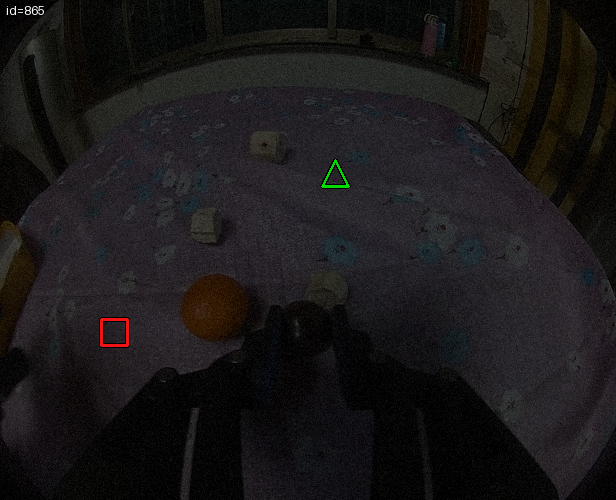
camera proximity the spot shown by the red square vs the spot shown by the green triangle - the spot shown by the red square
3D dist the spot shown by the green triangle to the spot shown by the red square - 0.210 metres
